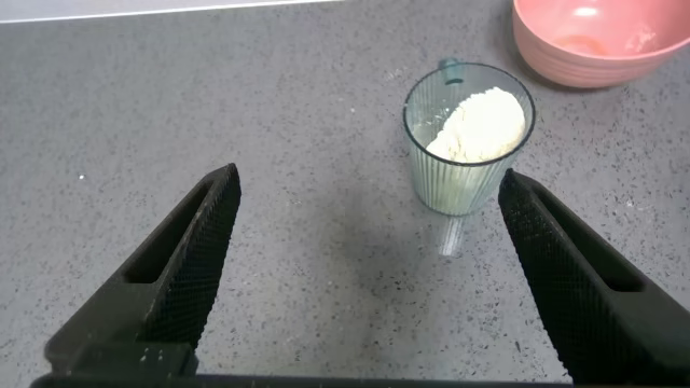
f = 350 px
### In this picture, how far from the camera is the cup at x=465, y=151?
10.1 in

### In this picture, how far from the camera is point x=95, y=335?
2.5 in

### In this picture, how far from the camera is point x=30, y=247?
15.6 in

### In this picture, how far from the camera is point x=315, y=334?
11.6 in

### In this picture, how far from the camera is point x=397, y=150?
14.0 in

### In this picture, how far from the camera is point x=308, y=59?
17.2 in

